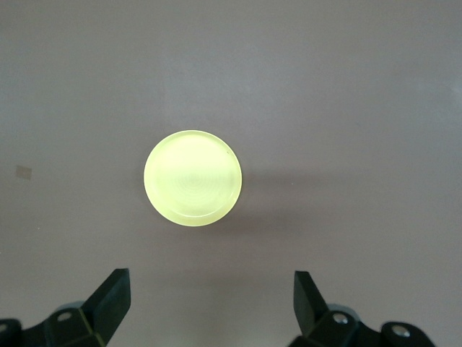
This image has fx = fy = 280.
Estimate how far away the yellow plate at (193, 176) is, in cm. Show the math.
Physical size ~ 18.7 cm
Edges: (144, 178), (241, 178)
Size in the image = 241 - 144 = 97 px
Depth = focal length * physical size / size in the image = 280 * 18.7 / 97 = 54.0 cm
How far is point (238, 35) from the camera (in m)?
0.503
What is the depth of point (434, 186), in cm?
55.1
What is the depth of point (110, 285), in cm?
12.9
